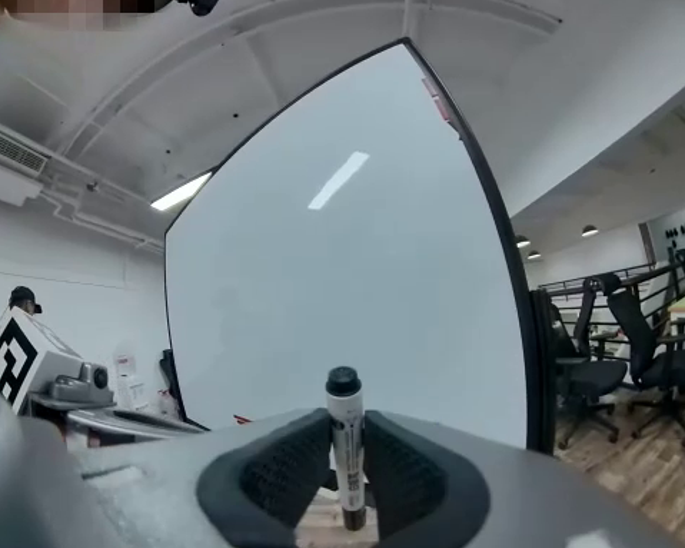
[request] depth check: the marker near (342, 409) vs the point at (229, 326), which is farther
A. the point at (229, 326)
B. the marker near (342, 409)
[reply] A. the point at (229, 326)
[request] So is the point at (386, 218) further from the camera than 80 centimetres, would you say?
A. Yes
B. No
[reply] B. No
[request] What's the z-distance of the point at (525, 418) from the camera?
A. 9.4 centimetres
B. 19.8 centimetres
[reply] B. 19.8 centimetres
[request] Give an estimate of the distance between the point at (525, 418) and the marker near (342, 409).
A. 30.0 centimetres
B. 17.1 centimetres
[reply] A. 30.0 centimetres
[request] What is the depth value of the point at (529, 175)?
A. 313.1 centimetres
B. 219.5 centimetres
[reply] B. 219.5 centimetres
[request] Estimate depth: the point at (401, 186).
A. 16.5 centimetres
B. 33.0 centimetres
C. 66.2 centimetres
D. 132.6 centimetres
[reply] B. 33.0 centimetres
